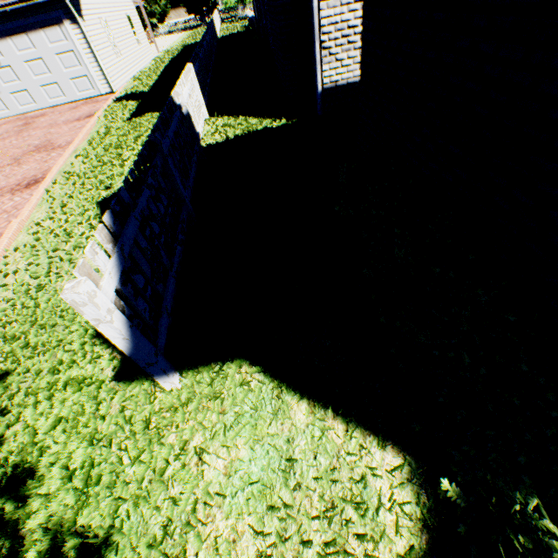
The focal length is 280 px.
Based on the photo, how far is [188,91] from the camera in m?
6.37

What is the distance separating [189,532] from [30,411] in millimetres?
2715

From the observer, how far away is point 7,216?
6.53 m

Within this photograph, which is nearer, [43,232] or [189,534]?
[189,534]

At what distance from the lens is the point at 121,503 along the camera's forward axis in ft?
7.55

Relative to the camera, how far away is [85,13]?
1220 cm

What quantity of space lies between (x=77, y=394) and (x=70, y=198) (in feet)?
18.5

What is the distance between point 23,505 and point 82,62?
56.1ft

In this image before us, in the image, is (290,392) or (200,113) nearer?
(290,392)

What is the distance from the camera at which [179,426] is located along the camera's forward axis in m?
2.46

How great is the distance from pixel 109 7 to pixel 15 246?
54.8ft

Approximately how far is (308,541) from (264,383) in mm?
1090

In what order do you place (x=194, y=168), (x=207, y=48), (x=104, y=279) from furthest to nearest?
(x=207, y=48) > (x=194, y=168) > (x=104, y=279)

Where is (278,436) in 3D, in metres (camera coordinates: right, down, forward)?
(0.00, 1.33, 2.36)

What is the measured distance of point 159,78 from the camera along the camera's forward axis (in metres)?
13.5

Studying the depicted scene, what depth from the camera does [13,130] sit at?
39.2 feet

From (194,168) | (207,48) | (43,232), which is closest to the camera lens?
(194,168)

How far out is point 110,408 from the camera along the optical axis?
111 inches

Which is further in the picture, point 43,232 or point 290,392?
point 43,232

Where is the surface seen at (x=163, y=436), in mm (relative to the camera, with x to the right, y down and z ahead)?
(-991, 1351, 2395)

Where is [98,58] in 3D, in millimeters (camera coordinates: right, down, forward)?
(-8152, -9968, 12633)

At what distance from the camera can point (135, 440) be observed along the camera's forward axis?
2.42 m

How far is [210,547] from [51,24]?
60.5 feet
